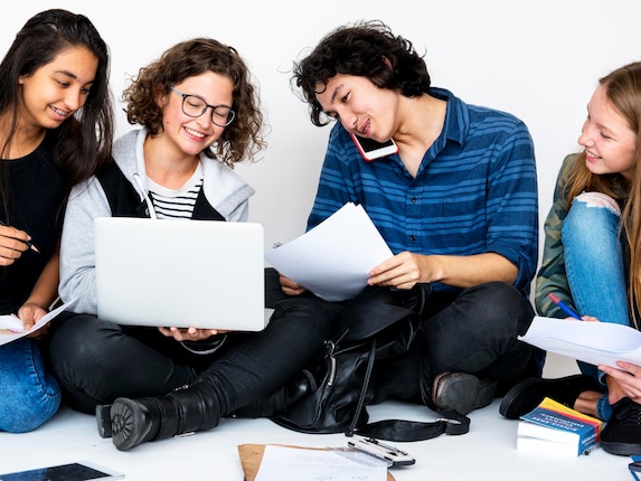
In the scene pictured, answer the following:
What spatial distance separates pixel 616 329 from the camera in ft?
6.72

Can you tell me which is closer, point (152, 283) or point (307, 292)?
point (152, 283)

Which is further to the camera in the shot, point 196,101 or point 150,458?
point 196,101

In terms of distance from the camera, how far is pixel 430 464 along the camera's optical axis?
2.12 metres

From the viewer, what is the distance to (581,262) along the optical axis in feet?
7.77

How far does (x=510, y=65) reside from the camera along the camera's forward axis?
3555 mm

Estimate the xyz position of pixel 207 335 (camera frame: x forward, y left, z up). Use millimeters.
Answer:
(2283, 261, -218)

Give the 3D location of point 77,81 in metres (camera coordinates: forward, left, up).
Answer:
(2.40, 0.59, 0.39)

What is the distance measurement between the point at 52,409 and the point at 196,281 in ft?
1.71

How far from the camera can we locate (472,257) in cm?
254

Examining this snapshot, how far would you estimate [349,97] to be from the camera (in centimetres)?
263

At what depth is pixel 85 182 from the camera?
2.50 meters

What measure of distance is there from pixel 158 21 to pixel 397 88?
1081 millimetres

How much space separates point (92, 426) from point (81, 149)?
0.69 m

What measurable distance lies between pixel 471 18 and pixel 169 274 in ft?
6.09

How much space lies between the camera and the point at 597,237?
2360 millimetres

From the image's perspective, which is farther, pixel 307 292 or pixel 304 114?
pixel 304 114

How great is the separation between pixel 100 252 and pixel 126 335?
237mm

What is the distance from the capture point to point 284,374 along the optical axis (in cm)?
236

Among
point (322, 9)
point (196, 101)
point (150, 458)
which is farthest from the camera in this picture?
point (322, 9)

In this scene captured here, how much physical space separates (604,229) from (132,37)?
5.80 ft

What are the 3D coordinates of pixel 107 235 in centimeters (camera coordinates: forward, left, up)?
(215, 46, 1)

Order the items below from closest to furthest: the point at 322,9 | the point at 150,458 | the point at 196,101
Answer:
the point at 150,458, the point at 196,101, the point at 322,9
